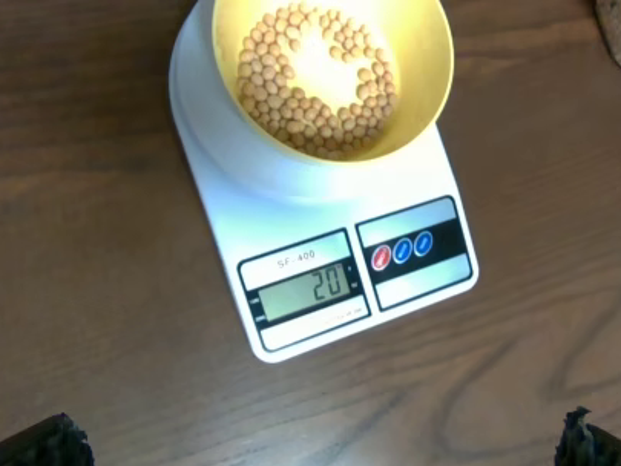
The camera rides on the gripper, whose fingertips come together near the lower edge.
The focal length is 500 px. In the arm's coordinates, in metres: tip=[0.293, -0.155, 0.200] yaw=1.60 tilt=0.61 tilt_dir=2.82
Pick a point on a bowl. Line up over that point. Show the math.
Bowl: pixel (408, 23)
Where the gripper would land: (241, 371)
Offset right in the picture ≈ 0.079 m
Offset up in the picture ≈ 0.189 m
Picture right, in the arm's axes = (cos(yaw), sin(yaw)) = (cos(1.60), sin(1.60)) = (-0.029, 1.000)
Picture up, in the arm's axes = (-sin(yaw), cos(yaw)) = (-1.000, -0.029)
Move = offset right × picture right + offset up × picture up = 0.079 × (-0.029, 1.000) + 0.189 × (-1.000, -0.029) = (-0.191, 0.074) m
Target = tip + move = (0.293, -0.155) + (-0.191, 0.074) = (0.102, -0.081) m
Length of the move = √((-0.191)² + 0.074²) = 0.205 m
Lined up before the move (within 0.02 m)? 0.205 ≥ 0.02, so no
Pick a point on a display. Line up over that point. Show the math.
Display: pixel (293, 296)
Where the gripper would land: (241, 371)
Offset right in the picture ≈ 0.027 m
Offset up in the picture ≈ 0.043 m
Picture right, in the arm's axes = (cos(yaw), sin(yaw)) = (cos(1.60), sin(1.60)) = (-0.029, 1.000)
Picture up, in the arm's axes = (-sin(yaw), cos(yaw)) = (-1.000, -0.029)
Move = offset right × picture right + offset up × picture up = 0.027 × (-0.029, 1.000) + 0.043 × (-1.000, -0.029) = (-0.044, 0.026) m
Target = tip + move = (0.293, -0.155) + (-0.044, 0.026) = (0.249, -0.129) m
Length of the move = √((-0.044)² + 0.026²) = 0.051 m
Lined up before the move (within 0.02 m)? 0.051 ≥ 0.02, so no
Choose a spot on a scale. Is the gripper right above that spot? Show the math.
Scale: pixel (344, 259)
Where the gripper would land: (241, 371)
Offset right in the picture ≈ 0.057 m
Offset up in the picture ≈ 0.066 m
Picture right, in the arm's axes = (cos(yaw), sin(yaw)) = (cos(1.60), sin(1.60)) = (-0.029, 1.000)
Picture up, in the arm's axes = (-sin(yaw), cos(yaw)) = (-1.000, -0.029)
Move = offset right × picture right + offset up × picture up = 0.057 × (-0.029, 1.000) + 0.066 × (-1.000, -0.029) = (-0.068, 0.055) m
Target = tip + move = (0.293, -0.155) + (-0.068, 0.055) = (0.225, -0.100) m
Length of the move = √((-0.068)² + 0.055²) = 0.087 m
Lined up (within 0.02 m)? 0.087 ≥ 0.02, so no
